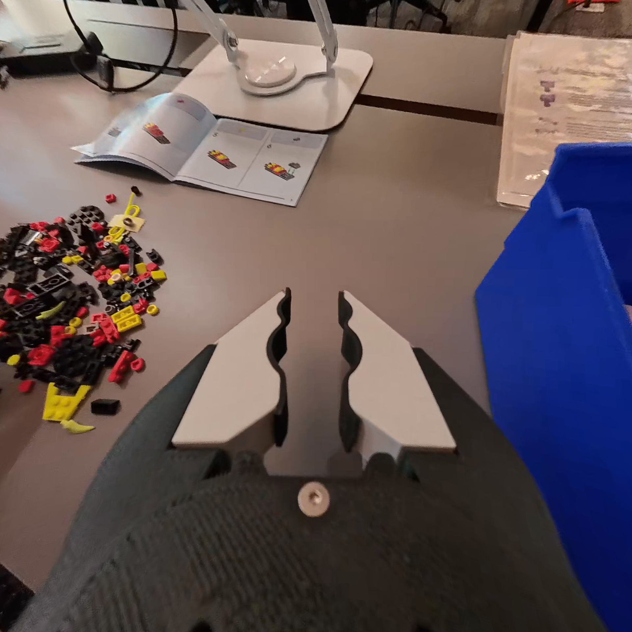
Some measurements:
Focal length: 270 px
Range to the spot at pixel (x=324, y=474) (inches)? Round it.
About 6 inches.
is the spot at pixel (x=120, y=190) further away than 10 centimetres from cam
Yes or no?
Yes.
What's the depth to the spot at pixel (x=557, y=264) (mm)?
About 105 millimetres.
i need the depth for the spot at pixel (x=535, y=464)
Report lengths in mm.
About 116 millimetres.
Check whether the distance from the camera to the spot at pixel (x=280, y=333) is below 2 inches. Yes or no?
No.
